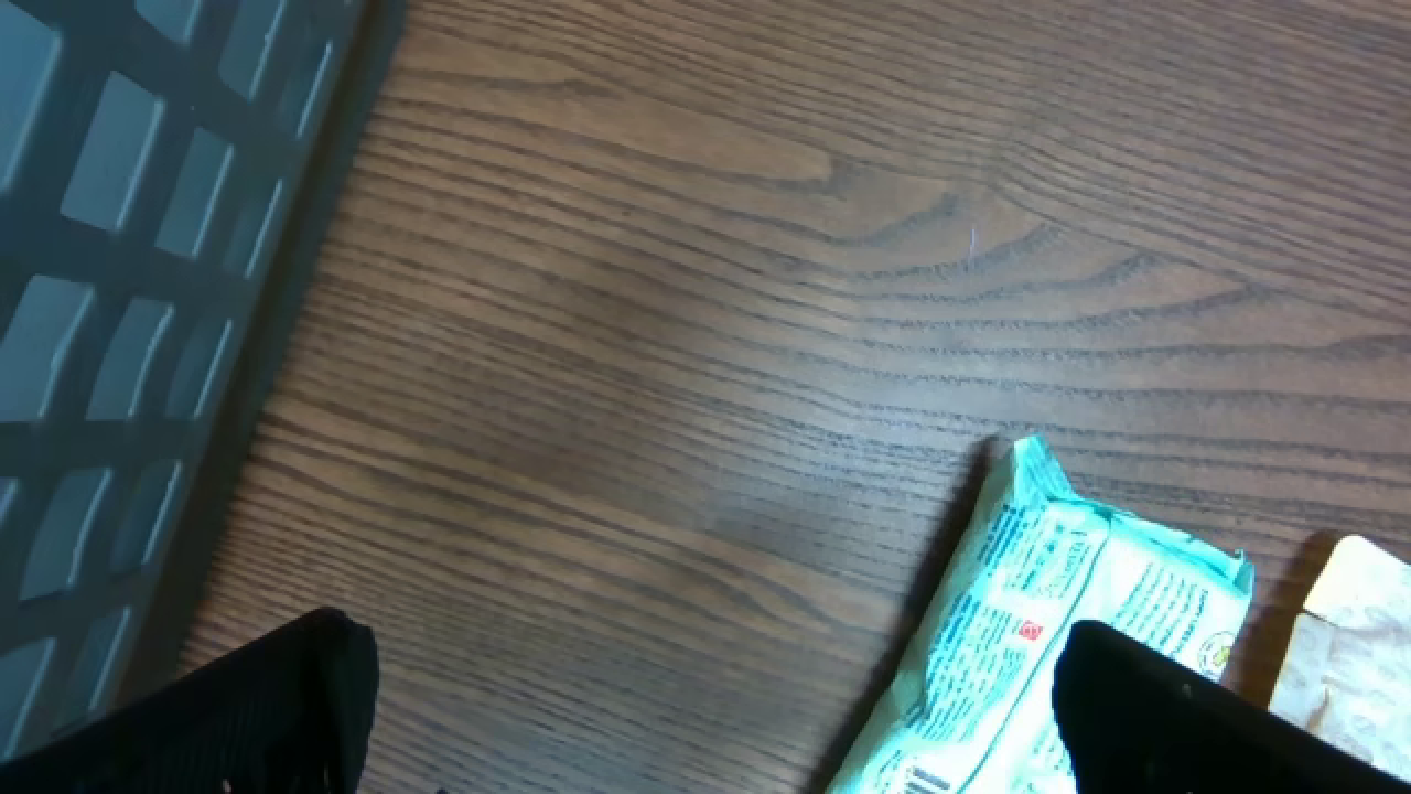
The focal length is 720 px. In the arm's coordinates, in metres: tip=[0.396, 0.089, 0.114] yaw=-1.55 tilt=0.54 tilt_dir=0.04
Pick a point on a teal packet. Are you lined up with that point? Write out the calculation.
Teal packet: pixel (1061, 561)
Where the gripper would land: (709, 545)
Error right in the image ≈ 0.090 m
Error up in the image ≈ 0.000 m
Image right, in the arm's axes = (cos(yaw), sin(yaw)) = (cos(-1.55), sin(-1.55)) = (0.021, -1.000)
Image up, in the arm's axes = (-sin(yaw), cos(yaw)) = (1.000, 0.021)
Move = error right * image right + error up * image up = 0.090 * (0.021, -1.000) + 0.000 * (1.000, 0.021) = (0.002, -0.090) m
New position = tip + move = (0.396, 0.089) + (0.002, -0.090) = (0.398, -0.001) m
Length of the move = sqrt(0.002^2 + (-0.090)^2) = 0.090 m
Lined up (within 0.02 m)? 0.090 >= 0.02, so no
